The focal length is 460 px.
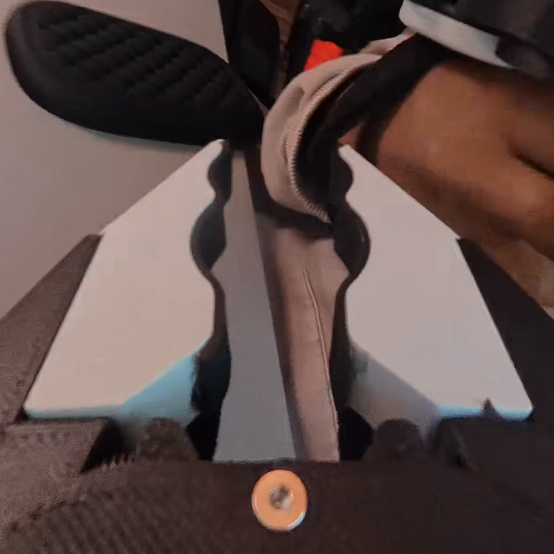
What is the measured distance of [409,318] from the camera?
0.260 ft

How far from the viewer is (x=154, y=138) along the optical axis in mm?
287

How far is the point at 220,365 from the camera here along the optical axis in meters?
0.08

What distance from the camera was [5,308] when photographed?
18.3 cm

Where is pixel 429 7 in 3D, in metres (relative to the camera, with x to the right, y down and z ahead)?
(0.038, -0.067, 0.102)

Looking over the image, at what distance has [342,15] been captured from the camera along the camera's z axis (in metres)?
0.13

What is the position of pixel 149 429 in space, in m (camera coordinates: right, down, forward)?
(-0.017, 0.019, 0.065)

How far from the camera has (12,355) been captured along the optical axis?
7.4 cm

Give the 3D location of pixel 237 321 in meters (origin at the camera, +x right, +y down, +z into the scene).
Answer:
(-0.019, 0.019, 0.240)

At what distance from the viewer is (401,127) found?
148 millimetres

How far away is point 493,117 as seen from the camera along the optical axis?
0.12 metres

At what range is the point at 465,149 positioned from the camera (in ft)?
0.44
